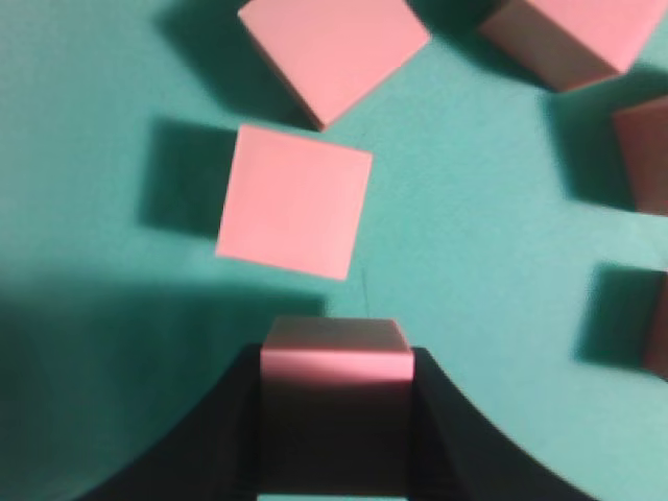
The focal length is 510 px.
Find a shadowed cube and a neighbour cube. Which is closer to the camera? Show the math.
Shadowed cube: at (337, 376), depth ≈ 9.9 cm
Neighbour cube: at (641, 125), depth ≈ 13.8 cm
Compare the depths: 9.9 < 13.8
Closer: shadowed cube
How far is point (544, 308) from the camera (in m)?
0.153
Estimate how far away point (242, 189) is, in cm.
11.3
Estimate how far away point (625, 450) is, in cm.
16.0
